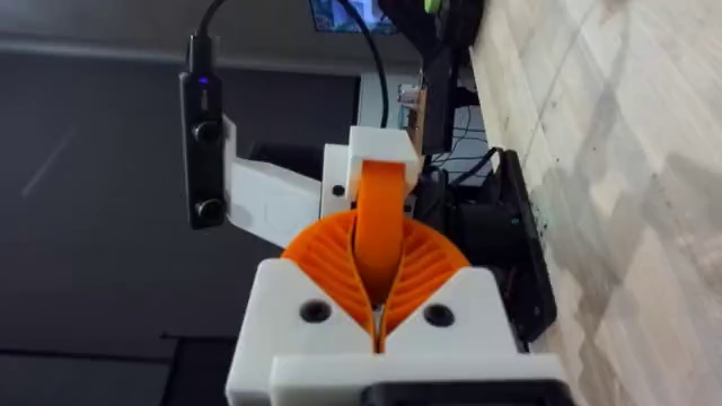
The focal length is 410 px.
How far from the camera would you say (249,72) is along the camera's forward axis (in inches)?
130.62

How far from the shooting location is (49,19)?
10.406 feet

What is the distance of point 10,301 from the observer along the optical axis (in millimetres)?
2241

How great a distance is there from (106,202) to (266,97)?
51.42 inches

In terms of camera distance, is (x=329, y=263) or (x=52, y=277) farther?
(x=52, y=277)

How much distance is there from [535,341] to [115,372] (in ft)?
7.50

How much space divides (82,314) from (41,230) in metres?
0.68

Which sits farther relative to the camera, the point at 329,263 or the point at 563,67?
the point at 563,67

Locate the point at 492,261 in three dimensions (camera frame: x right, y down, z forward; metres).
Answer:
(0.124, 0.064, 0.407)

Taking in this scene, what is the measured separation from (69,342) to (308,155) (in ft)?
8.02

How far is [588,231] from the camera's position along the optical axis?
310mm

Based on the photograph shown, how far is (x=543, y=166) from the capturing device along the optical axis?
0.40 meters

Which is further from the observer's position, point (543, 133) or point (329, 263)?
point (543, 133)

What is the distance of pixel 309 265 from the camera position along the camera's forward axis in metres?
0.13

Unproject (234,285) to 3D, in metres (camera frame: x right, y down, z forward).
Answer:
(-0.740, 0.502, 2.312)

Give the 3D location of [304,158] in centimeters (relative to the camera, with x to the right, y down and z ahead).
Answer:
(-5.1, -3.1, 34.2)

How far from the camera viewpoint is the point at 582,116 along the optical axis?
13.14 inches

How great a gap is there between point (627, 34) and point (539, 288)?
210 millimetres

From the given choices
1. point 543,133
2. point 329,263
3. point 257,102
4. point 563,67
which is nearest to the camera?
point 329,263

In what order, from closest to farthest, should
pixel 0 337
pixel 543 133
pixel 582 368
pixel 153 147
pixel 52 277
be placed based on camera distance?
pixel 582 368, pixel 543 133, pixel 0 337, pixel 52 277, pixel 153 147

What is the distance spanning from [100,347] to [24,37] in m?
2.80

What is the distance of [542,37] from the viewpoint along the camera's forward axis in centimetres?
42.6

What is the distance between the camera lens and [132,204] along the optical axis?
261.0 cm
